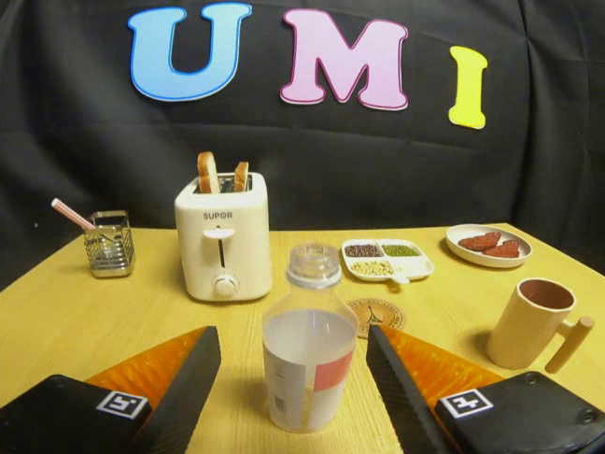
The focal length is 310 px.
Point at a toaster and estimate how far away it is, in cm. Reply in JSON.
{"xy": [223, 237], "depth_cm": 33.2}
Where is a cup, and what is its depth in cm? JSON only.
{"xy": [539, 307], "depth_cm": 20.9}
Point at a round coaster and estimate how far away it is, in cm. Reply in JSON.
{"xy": [377, 312], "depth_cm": 36.5}
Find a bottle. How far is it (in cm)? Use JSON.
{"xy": [311, 323], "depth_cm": 14.3}
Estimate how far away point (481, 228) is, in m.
0.649
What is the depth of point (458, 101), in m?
0.791
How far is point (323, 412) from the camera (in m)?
0.167
